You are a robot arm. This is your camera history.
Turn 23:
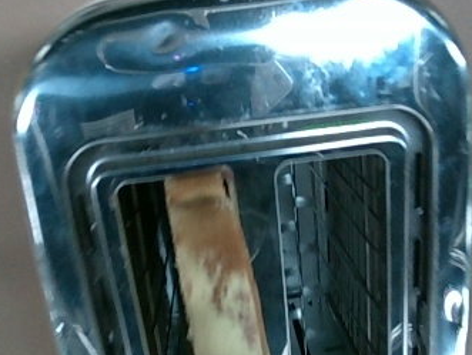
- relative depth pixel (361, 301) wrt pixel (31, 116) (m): 0.085
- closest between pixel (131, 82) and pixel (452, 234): pixel (131, 82)
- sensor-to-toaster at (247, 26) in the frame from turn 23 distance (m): 0.163
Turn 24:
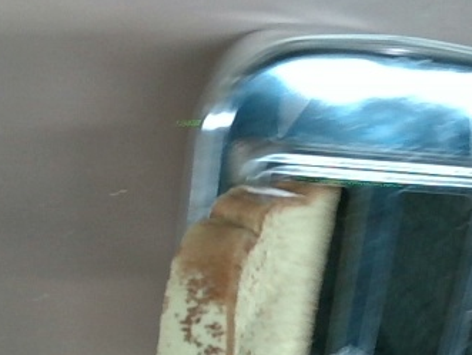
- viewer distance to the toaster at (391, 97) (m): 0.214
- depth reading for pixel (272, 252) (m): 0.193
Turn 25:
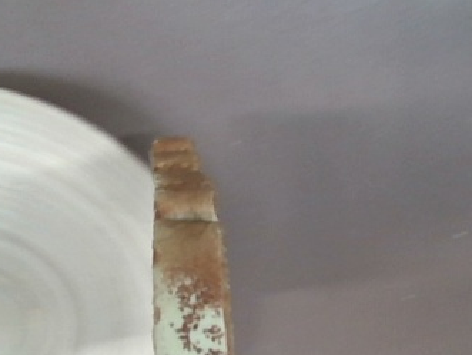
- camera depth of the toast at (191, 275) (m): 0.122
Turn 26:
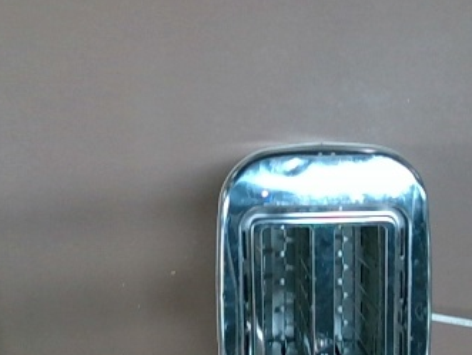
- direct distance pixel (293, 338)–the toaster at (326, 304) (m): 0.123
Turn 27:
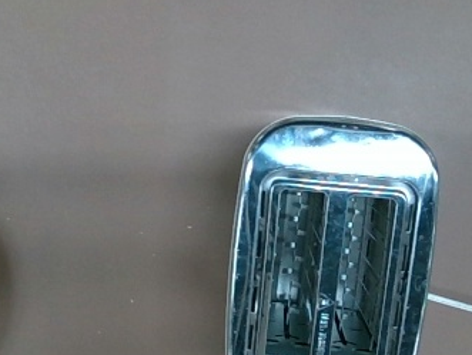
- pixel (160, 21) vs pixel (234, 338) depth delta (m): 0.160
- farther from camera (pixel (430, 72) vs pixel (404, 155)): pixel (430, 72)
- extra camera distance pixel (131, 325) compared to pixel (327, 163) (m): 0.215
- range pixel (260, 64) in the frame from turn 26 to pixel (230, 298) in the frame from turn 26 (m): 0.264
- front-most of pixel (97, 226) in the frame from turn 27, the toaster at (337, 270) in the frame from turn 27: toaster at (337, 270) in the frame from turn 27
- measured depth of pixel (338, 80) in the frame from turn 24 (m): 0.212
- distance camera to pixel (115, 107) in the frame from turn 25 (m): 0.322
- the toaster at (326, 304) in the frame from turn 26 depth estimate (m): 0.391
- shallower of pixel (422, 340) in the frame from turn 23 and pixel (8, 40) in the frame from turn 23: pixel (422, 340) in the frame from turn 23
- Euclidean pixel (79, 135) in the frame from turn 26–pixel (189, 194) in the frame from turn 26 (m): 0.129
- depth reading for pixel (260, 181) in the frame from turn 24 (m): 0.221
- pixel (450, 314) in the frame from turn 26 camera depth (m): 0.565
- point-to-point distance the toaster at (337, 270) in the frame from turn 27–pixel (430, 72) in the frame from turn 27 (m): 0.267
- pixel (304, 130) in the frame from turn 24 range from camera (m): 0.215
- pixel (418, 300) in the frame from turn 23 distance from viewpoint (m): 0.200
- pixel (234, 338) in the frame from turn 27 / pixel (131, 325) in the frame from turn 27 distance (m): 0.229
